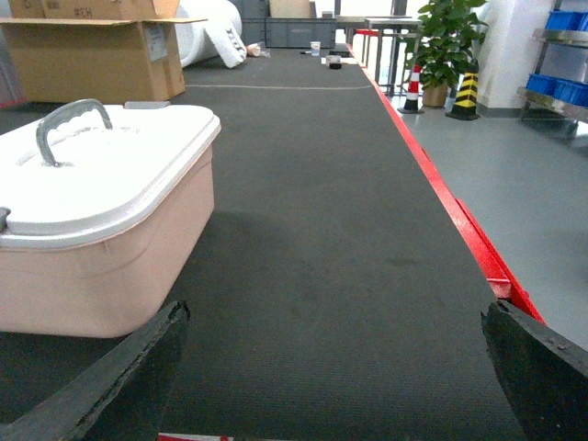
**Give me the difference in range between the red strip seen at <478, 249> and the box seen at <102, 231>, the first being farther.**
240 mm

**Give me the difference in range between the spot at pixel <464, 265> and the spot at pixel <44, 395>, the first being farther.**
156 mm

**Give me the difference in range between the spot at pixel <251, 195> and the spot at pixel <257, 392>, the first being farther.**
326 mm

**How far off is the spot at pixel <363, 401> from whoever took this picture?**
317 mm

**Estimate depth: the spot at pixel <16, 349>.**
355 mm

